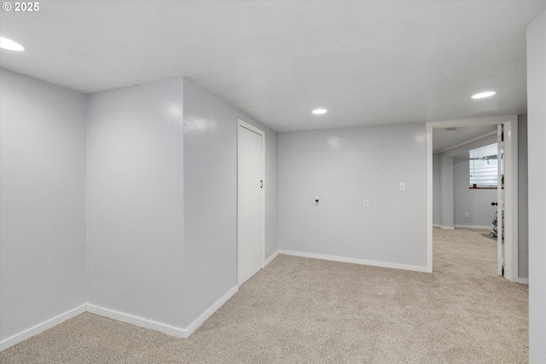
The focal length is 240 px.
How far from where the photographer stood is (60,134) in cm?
224

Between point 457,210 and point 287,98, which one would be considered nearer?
point 287,98

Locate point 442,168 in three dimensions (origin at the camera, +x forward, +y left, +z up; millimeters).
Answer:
(6922, -4906, 395)

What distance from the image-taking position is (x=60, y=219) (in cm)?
222

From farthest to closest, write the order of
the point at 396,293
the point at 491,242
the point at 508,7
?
the point at 491,242 > the point at 396,293 > the point at 508,7

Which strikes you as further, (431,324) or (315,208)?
(315,208)

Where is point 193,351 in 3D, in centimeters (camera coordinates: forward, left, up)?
(189, 63, -134)

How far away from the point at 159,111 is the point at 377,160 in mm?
3166

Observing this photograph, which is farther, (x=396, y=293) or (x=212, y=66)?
(x=396, y=293)

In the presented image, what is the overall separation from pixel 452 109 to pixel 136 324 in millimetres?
4160

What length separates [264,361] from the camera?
1.79m

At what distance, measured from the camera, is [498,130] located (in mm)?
3391

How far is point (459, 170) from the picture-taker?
6.98 meters

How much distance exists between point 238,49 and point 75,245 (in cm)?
241

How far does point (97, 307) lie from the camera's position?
2.38m

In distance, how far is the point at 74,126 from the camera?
7.70ft

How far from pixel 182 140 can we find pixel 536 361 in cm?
263

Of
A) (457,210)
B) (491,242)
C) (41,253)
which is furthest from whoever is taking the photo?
(457,210)

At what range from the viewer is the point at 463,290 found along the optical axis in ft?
9.65

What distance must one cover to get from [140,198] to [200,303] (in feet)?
3.75

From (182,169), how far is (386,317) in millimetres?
2404

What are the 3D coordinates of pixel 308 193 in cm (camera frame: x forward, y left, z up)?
(420, -62, -21)

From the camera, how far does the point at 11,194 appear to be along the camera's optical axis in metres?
1.91
